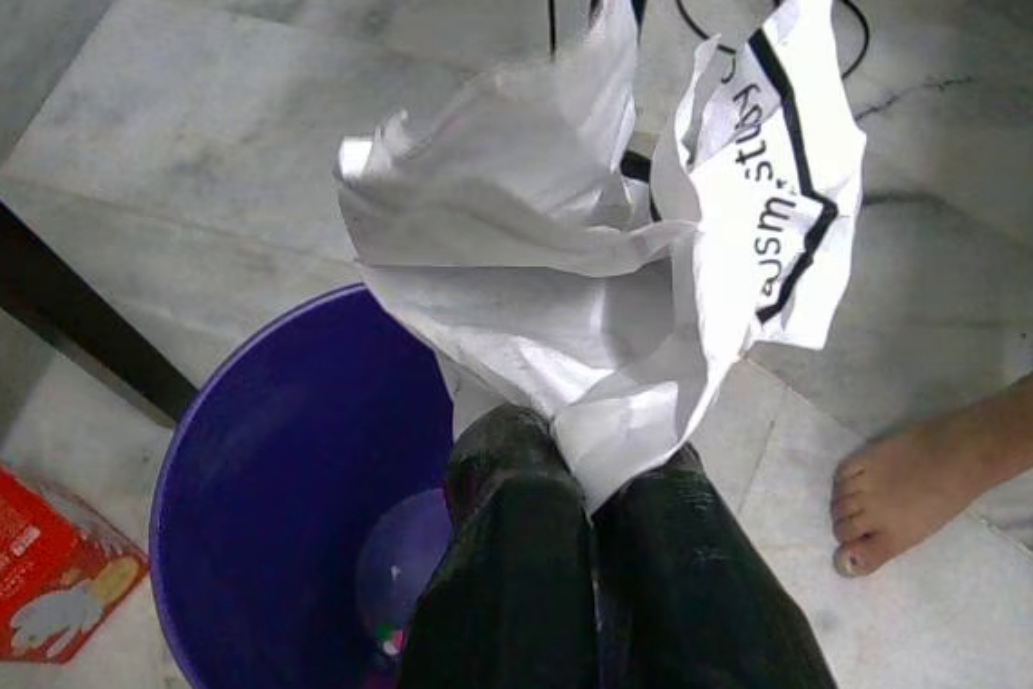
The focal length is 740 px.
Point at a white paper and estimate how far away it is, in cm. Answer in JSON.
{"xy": [504, 238], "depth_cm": 9.6}
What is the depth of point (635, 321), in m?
0.098
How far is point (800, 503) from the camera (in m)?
0.680
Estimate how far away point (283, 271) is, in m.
0.756
